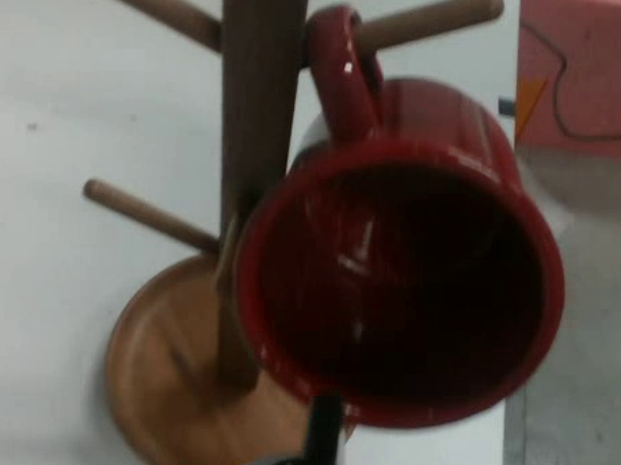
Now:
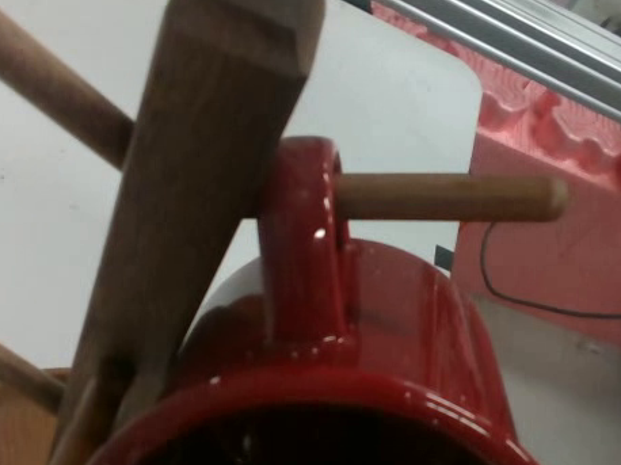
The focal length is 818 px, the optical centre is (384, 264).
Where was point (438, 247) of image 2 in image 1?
[500, 99]
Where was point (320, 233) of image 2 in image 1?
[349, 66]
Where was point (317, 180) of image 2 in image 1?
[341, 32]
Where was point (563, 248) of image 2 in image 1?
out of view
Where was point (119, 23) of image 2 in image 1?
out of view
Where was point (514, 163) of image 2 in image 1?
[580, 10]
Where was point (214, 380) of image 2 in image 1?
[307, 172]
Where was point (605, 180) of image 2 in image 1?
out of view
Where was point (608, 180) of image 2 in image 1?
out of view
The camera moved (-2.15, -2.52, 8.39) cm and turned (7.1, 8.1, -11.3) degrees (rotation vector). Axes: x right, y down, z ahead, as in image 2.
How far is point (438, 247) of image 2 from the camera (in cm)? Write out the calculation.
In image 1: (500, 99)
Lens distortion: small
Corrected for the turn = (500, 99) rotated by (-7.1, -8.1, 11.3) degrees = (403, 217)
Disparity in x = 403 - 438 = -35 px
Pixels from centre = 403 - 384 = 19 px
Depth = (focal length × move right - pixels from centre × move ahead) / disparity = (818 × (-2.15) - 19 × 8.39) / (-35) = (-1758.7 - 159.41) / (-35) = -1918.11 / (-35) = 54.8 cm
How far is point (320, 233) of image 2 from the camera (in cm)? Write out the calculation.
In image 1: (349, 66)
Lens distortion: small
Corrected for the turn = (349, 66) rotated by (-7.1, -8.1, 11.3) degrees = (264, 154)
Disparity in y = 154 - 233 = -79 px
Pixels from centre = 154 - 264 = -110 px
Depth = (focal length × move down - pixels from centre × move ahead) / disparity = (818 × (-2.52) - (-110) × 8.39) / (-79) = (-2061.36 - (-922.9)) / (-79) = -1138.46 / (-79) = 14.4 cm
